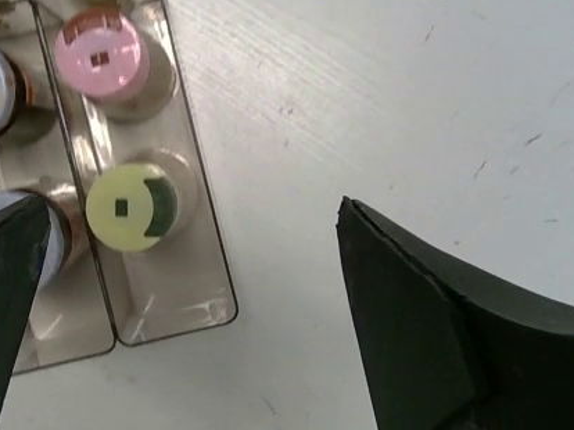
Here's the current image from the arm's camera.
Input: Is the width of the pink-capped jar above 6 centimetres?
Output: no
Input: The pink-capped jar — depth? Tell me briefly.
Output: Estimated at 28.6 centimetres.
